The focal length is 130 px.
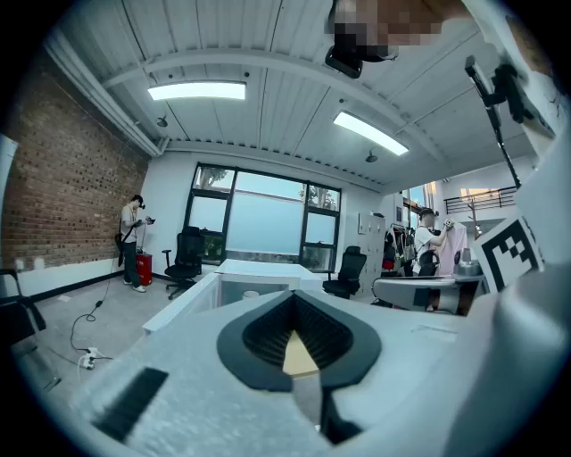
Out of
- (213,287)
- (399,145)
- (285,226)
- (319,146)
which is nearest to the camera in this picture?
(213,287)

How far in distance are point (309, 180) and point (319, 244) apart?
1.563 meters

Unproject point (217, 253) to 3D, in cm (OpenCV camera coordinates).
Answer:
(-148.4, 55.5, 263.5)

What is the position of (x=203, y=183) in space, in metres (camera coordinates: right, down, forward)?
(-1.835, -0.977, 2.607)

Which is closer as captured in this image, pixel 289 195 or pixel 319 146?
pixel 319 146

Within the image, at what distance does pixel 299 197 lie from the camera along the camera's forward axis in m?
3.119

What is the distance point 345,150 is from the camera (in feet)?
7.432

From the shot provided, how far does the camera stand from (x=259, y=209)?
113.30 inches

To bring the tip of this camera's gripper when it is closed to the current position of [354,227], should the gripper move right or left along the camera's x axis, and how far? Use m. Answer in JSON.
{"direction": "right", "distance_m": 1.477}

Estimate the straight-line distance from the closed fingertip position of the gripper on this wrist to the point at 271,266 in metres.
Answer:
0.623

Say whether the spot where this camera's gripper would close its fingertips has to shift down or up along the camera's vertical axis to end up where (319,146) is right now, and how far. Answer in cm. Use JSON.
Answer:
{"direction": "up", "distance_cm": 159.7}

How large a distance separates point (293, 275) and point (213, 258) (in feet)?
8.606

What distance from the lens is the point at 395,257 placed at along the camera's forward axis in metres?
3.109

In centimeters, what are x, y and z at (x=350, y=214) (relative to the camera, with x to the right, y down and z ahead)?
(147.4, -30.8, 298.6)

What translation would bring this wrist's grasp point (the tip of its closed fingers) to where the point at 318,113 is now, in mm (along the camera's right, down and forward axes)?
(438, -1670, 1436)

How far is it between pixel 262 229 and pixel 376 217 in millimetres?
2616

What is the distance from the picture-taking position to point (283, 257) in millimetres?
2968

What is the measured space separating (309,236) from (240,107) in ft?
9.138

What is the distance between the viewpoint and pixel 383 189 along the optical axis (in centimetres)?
329.1

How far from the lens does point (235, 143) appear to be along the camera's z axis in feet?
7.791

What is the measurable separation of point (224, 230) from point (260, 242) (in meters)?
0.815

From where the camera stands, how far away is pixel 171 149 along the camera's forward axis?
212.6 centimetres

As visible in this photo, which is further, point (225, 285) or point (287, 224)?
point (287, 224)

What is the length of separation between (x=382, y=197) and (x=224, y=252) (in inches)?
172.72

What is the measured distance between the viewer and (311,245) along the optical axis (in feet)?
10.207

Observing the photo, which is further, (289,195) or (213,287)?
(289,195)

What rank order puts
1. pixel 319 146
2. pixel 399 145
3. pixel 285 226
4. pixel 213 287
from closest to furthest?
pixel 213 287
pixel 399 145
pixel 319 146
pixel 285 226
